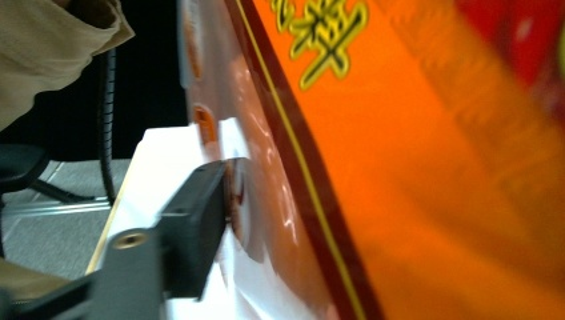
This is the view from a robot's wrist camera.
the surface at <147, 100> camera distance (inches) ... 43
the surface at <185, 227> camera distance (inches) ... 3
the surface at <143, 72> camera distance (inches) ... 40
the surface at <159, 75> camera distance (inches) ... 40
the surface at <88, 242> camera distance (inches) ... 44
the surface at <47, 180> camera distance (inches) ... 55
